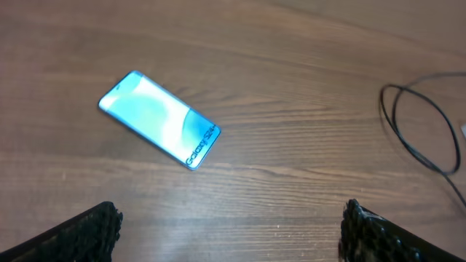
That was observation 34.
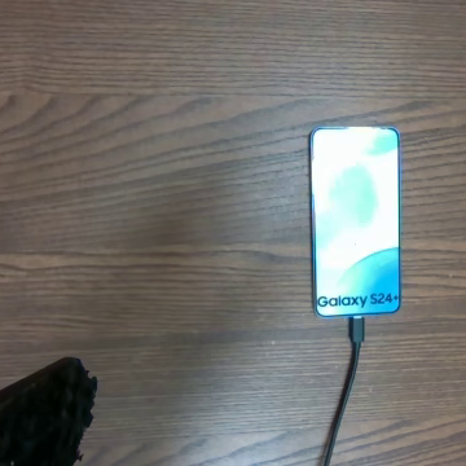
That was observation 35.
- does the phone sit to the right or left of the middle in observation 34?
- Left
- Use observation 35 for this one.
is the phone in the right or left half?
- Right
